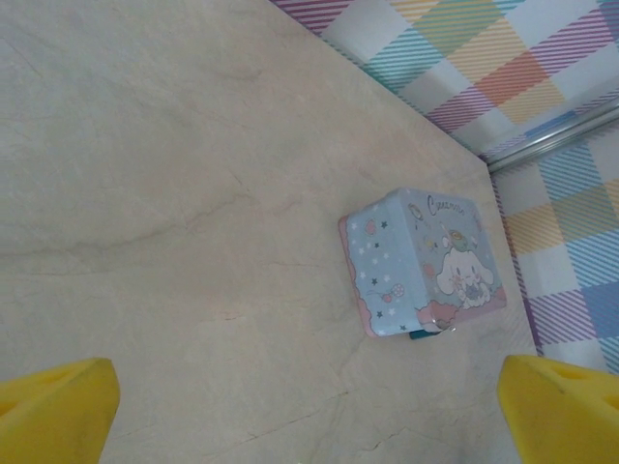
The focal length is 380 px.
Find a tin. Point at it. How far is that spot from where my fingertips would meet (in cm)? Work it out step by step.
Where the fingertips would meet: pixel (307, 376), depth ≈ 9.3 cm
Tin: pixel (421, 262), depth ≈ 32.4 cm
Forward = object depth - fingertip depth = 32.4 - 9.3 = 23.1 cm
Right of the fingertips ≈ 9.9 cm
Down from the fingertips ≈ -1.0 cm
Total distance = √(forward² + right² + down²) = √(23.1² + 9.9² + (-1.0)²) = 25.2 cm
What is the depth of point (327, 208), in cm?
38.4
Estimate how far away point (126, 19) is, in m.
0.293
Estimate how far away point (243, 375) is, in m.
0.262
